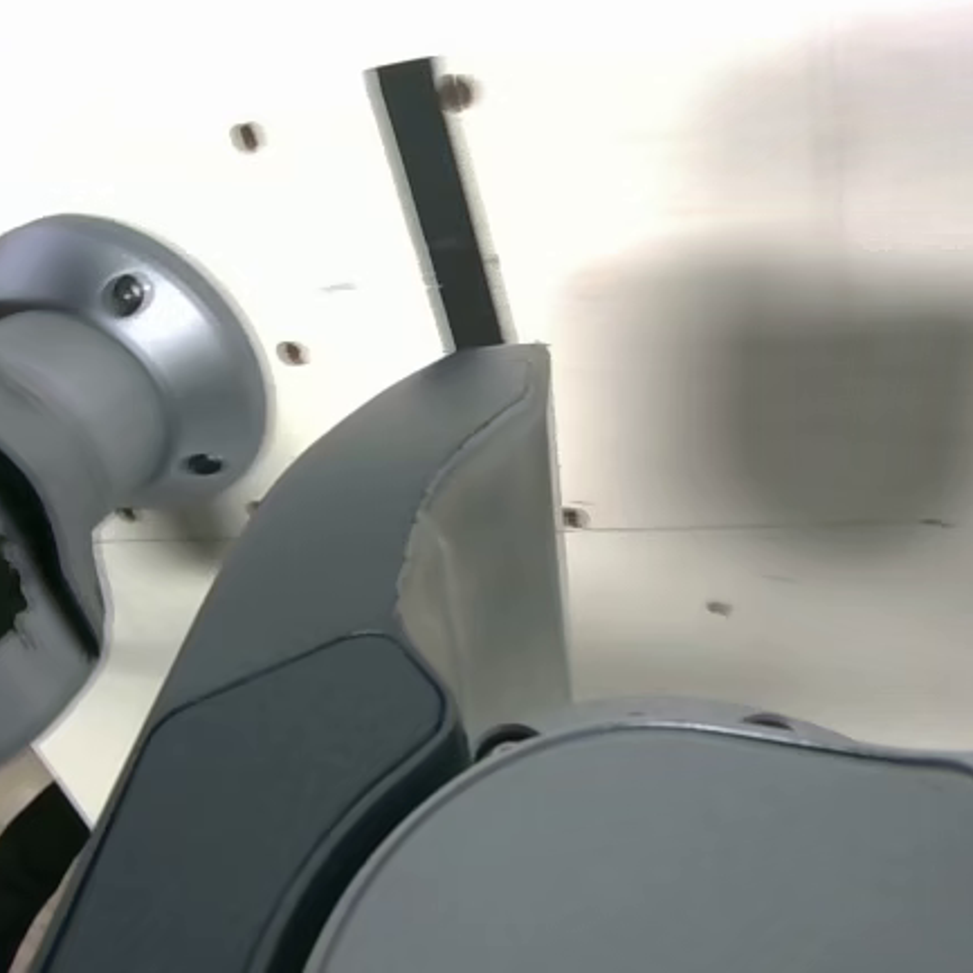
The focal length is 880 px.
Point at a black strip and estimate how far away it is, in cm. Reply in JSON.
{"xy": [414, 124], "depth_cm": 23.2}
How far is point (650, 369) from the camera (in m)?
0.255
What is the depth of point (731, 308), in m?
0.239
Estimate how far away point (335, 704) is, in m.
0.069
